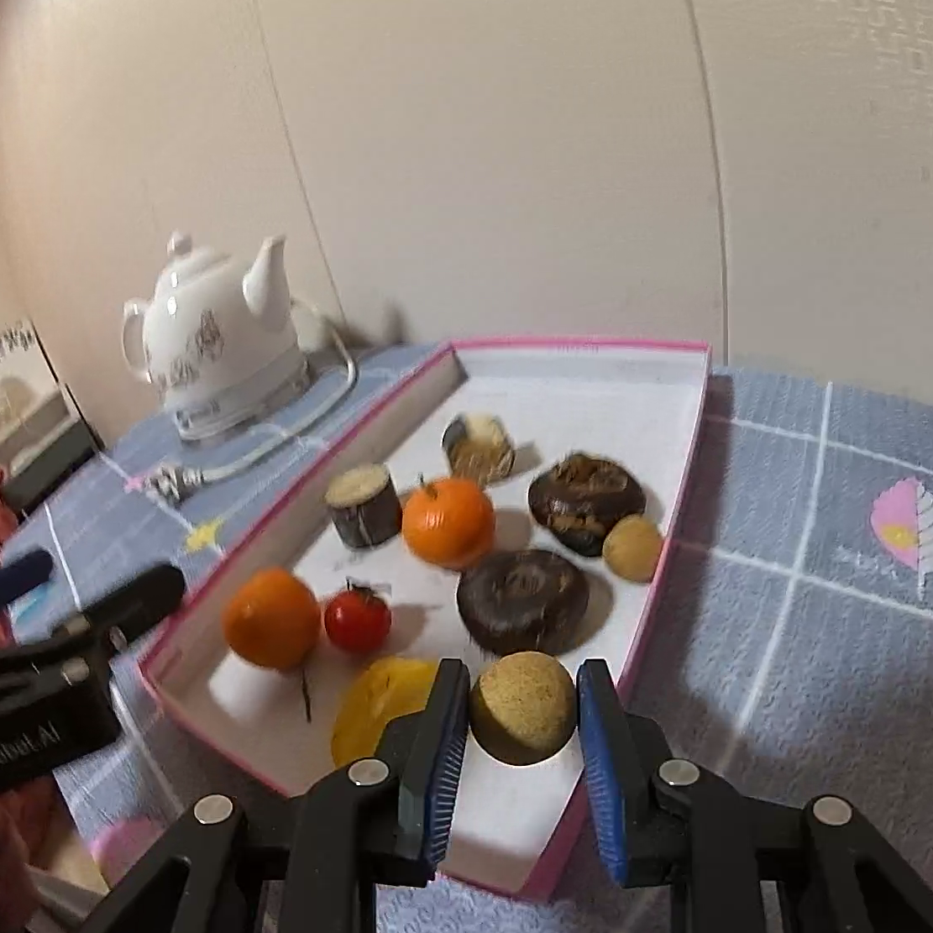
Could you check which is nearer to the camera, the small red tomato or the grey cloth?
That would be the grey cloth.
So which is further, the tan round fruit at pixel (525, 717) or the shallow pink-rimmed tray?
Looks like the shallow pink-rimmed tray.
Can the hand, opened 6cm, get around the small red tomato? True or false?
true
